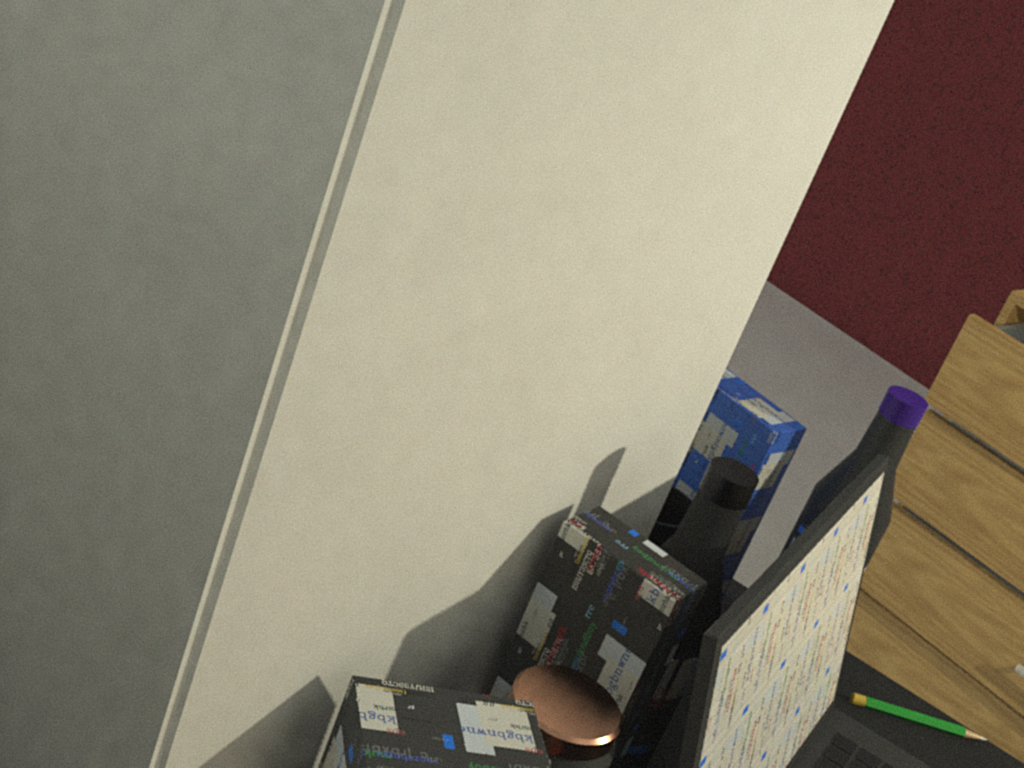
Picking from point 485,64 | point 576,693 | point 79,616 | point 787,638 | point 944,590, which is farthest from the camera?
point 944,590

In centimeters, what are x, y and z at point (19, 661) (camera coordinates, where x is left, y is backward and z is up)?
(22.0, -68.2, -12.4)

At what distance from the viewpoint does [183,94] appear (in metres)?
0.557

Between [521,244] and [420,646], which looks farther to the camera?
[420,646]

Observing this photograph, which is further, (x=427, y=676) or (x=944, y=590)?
(x=944, y=590)

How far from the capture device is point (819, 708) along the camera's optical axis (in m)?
1.059

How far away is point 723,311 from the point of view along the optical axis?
2.999ft

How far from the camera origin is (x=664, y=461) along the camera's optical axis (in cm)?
97.4

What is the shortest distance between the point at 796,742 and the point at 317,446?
0.535 meters

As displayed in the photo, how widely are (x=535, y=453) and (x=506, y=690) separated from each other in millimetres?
177

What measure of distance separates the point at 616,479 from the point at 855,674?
0.369m

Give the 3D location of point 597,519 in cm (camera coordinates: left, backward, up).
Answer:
(-4.8, -86.3, -7.7)

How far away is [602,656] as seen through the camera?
2.793 feet

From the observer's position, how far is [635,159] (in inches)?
27.78

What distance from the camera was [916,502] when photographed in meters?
2.025

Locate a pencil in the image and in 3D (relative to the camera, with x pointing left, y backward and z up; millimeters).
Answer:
(912, 716), at (-300, -1142, -249)

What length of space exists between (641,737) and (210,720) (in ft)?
1.141

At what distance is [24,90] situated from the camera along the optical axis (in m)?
0.605
